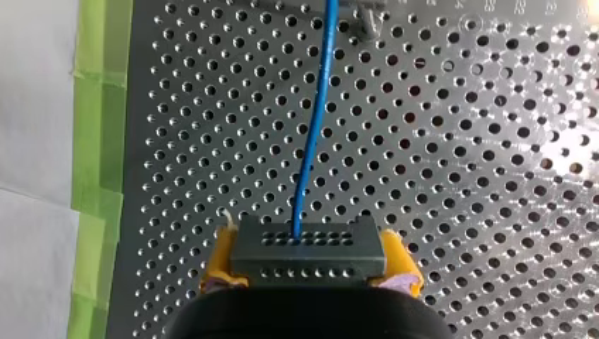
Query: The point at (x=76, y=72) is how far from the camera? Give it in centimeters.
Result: 37.0 centimeters
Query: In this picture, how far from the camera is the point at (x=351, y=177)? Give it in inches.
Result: 13.3 inches
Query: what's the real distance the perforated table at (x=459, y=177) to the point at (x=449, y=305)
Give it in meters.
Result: 0.103 meters
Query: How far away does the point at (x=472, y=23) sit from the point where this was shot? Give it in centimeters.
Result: 30.3 centimeters
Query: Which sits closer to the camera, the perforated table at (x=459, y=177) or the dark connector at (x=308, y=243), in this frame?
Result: the dark connector
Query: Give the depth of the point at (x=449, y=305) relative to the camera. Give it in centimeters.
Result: 33.8 centimeters
